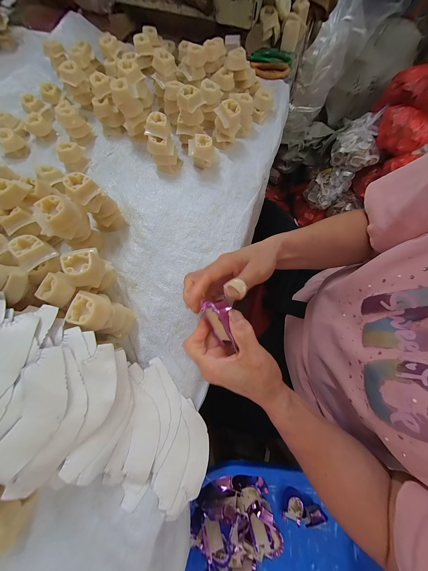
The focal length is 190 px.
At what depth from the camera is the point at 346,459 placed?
0.186 metres

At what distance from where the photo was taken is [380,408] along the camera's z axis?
0.177 meters

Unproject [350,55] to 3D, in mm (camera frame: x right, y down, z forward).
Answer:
(601, -1011, 819)

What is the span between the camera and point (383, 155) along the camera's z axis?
92.2cm

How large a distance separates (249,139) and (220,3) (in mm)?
340

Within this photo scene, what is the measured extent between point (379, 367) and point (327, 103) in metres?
1.356

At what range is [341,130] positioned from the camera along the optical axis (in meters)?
0.946

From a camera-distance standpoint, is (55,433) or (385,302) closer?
(55,433)

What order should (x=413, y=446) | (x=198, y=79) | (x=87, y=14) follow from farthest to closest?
1. (x=87, y=14)
2. (x=198, y=79)
3. (x=413, y=446)

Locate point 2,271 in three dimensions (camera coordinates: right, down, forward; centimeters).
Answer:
(-23.6, -1.6, 20.7)

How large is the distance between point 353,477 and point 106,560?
0.260 meters

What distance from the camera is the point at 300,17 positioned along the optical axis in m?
0.461

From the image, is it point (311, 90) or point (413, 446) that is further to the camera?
point (311, 90)

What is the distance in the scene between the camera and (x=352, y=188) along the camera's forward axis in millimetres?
1014

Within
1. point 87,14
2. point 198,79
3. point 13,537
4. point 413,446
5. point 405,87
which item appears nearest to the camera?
point 413,446

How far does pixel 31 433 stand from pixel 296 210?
134.2 cm

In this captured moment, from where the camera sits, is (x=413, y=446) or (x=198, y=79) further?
(x=198, y=79)

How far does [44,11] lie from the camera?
555 mm

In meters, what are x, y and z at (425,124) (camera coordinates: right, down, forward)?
(0.886, -0.675, 0.780)

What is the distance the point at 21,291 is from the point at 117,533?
0.925ft

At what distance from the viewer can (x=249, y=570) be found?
0.347 m

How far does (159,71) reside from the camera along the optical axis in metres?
0.352

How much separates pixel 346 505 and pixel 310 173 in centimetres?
141.4
